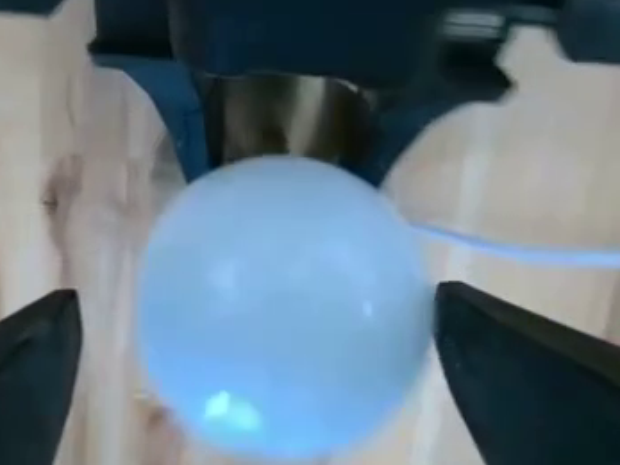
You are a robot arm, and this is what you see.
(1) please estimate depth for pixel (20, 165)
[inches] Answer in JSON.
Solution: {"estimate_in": 9}
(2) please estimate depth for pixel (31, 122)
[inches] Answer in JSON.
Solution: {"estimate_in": 9}
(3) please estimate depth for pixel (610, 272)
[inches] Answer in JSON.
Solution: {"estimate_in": 11}
